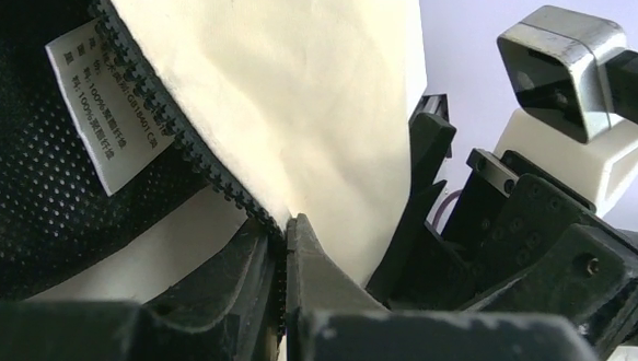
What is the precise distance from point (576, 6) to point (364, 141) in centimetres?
44.6

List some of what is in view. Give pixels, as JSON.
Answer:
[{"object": "white care label", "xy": [100, 106]}, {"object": "dark zipper teeth", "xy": [164, 123]}]

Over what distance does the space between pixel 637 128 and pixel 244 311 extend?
166 mm

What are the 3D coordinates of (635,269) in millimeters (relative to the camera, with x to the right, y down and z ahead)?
(90, 25, 138)

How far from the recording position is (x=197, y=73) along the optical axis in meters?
0.12

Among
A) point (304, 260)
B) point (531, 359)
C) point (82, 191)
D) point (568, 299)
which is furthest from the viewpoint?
point (568, 299)

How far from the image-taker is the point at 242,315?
0.242ft

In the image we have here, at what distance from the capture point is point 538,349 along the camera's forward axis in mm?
32

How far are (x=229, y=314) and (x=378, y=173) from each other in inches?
4.59

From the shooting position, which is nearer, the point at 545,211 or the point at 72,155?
the point at 72,155

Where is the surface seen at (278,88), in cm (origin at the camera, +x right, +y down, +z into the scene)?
(-1.3, -2.9, 14.9)

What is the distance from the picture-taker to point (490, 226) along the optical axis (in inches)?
8.24

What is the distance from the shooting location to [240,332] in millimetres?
70

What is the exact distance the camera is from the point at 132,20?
4.04 inches

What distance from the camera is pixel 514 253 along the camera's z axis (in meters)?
0.18

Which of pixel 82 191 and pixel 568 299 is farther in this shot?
pixel 568 299

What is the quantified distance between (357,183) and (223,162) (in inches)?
2.87

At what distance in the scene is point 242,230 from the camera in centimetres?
12.2
